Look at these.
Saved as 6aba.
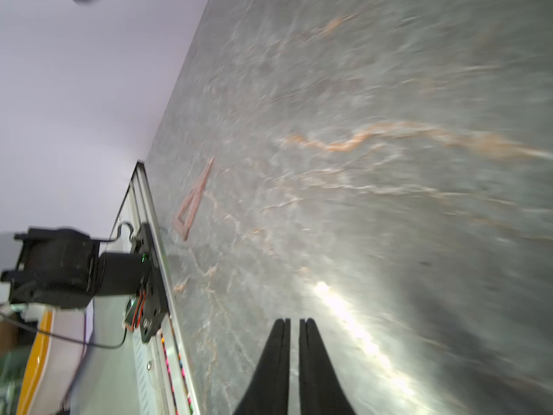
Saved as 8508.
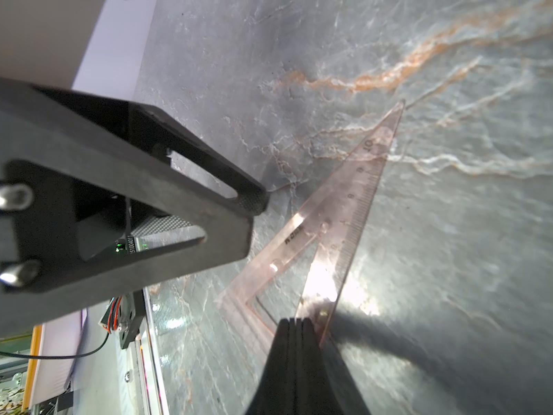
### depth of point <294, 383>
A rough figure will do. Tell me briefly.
Close to 7 centimetres.

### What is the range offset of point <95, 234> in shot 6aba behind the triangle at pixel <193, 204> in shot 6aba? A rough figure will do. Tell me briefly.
It's 31 centimetres deeper.

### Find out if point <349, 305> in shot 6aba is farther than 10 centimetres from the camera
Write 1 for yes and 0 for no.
1

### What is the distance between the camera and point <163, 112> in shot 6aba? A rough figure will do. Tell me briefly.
Point <163, 112> in shot 6aba sits about 55 centimetres away.

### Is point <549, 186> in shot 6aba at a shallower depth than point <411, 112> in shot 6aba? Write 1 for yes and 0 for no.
1

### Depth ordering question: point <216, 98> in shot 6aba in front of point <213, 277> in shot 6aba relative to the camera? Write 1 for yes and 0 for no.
0

